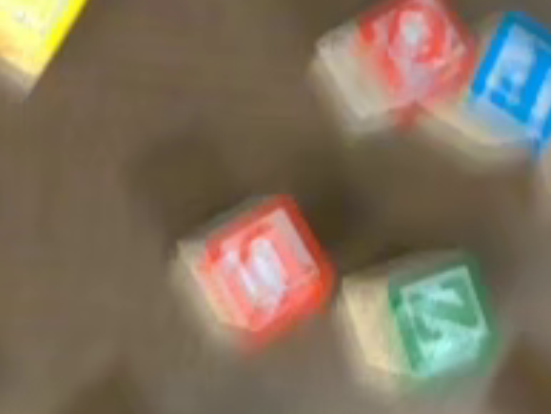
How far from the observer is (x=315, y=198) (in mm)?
317

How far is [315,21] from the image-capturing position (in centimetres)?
32.2

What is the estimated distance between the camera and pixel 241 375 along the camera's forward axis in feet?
0.995

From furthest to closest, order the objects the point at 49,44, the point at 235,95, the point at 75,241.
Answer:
the point at 235,95, the point at 75,241, the point at 49,44

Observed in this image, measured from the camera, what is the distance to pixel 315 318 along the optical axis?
0.313m

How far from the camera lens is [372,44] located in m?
0.294

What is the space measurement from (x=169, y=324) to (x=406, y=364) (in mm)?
72

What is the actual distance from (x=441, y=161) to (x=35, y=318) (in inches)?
5.80

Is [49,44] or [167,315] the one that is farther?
[167,315]

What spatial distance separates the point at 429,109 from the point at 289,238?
79mm

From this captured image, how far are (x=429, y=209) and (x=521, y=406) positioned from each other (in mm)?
72

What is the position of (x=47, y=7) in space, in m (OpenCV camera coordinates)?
(-0.066, -0.058, 0.259)

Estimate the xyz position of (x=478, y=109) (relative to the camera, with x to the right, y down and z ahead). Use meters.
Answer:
(0.062, -0.031, 0.312)

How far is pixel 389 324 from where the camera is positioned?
0.964 feet

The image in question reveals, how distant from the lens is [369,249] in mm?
322

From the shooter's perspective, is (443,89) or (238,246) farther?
(443,89)

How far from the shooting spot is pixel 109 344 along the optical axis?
28.9 centimetres

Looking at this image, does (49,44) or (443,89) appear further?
(443,89)

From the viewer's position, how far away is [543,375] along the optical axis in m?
0.340

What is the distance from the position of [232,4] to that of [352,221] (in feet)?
0.270

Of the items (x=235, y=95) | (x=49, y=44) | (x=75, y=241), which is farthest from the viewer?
(x=235, y=95)

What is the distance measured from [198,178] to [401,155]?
71 millimetres

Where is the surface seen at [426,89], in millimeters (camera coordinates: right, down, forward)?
(45, -37, 303)
